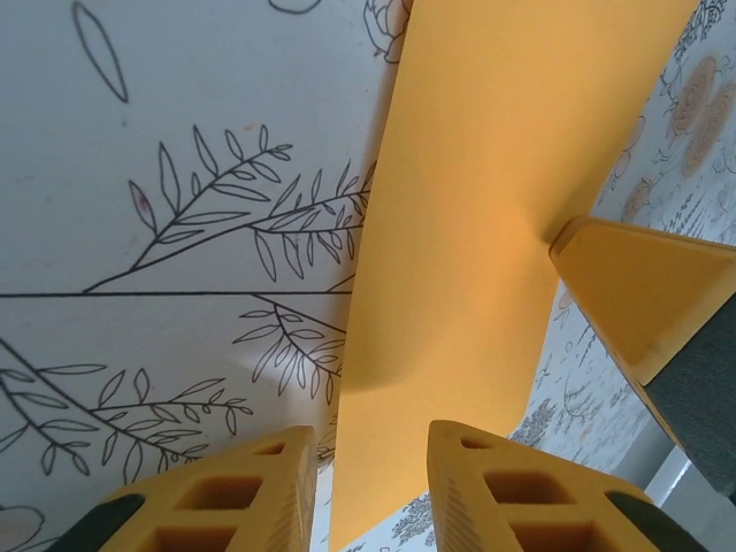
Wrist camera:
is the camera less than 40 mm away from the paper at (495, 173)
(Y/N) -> N
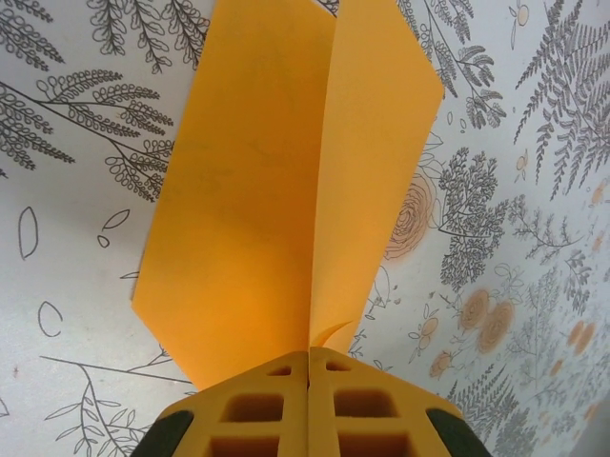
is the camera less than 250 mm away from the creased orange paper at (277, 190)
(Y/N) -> Y
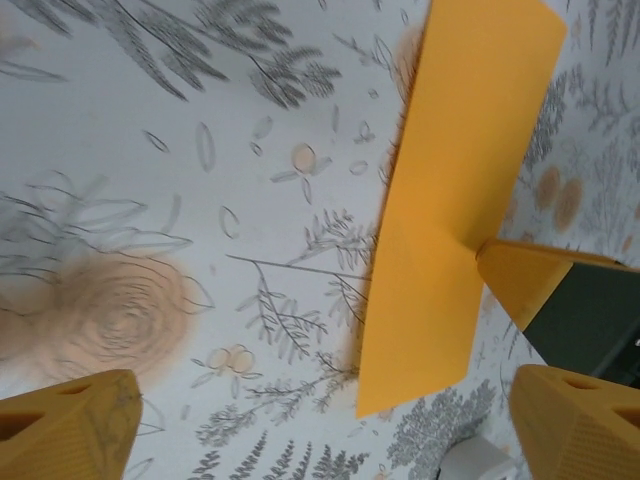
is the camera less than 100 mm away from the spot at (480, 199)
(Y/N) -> N
